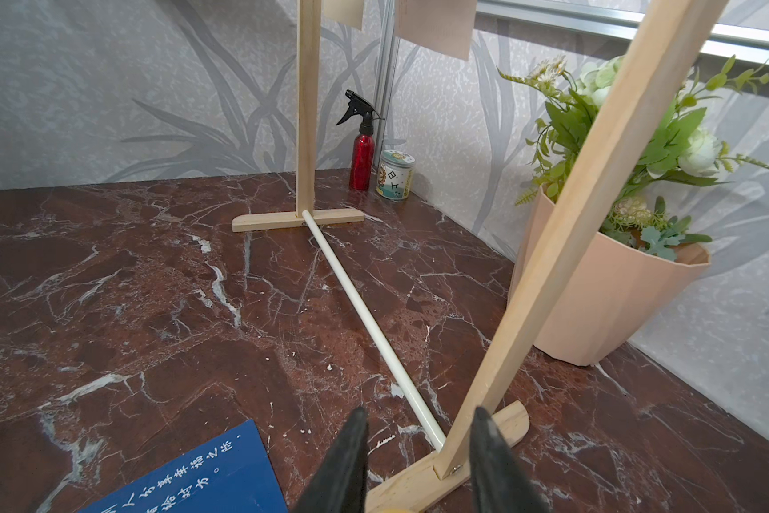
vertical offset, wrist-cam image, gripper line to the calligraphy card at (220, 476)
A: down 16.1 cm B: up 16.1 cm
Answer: A
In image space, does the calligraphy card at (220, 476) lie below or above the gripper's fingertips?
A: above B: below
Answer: B
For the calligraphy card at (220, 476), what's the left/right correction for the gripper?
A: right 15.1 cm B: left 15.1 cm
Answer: B
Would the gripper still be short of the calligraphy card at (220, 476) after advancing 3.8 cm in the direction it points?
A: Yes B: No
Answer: A
